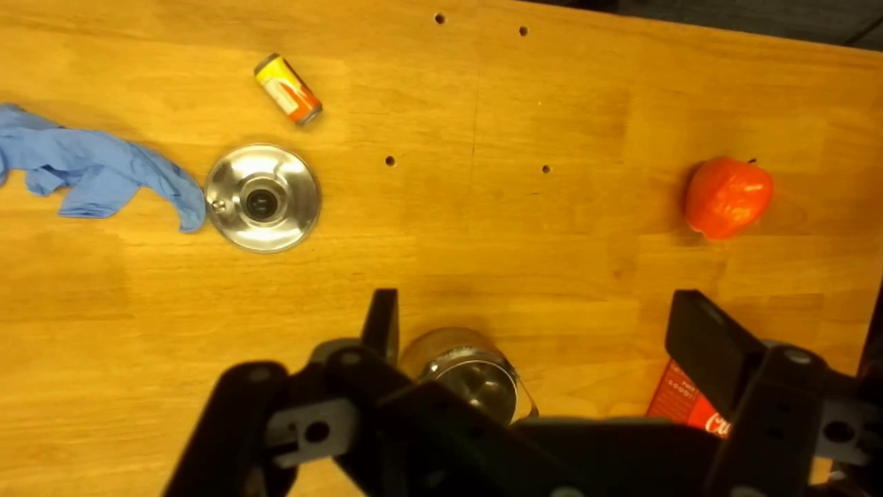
(1) How wide do my fingers need to spread to hold the small yellow-orange battery-like cylinder @ x=288, y=90? Roughly is fine.
Solution: I'd estimate 3 centimeters.
(2) What depth does the camera see the small yellow-orange battery-like cylinder @ x=288, y=90 at? Roughly is fine.
Solution: Its depth is about 40 centimeters.
(3) Which is farther out, the blue glove @ x=104, y=165 or the pot @ x=455, y=348?
Solution: It's the pot.
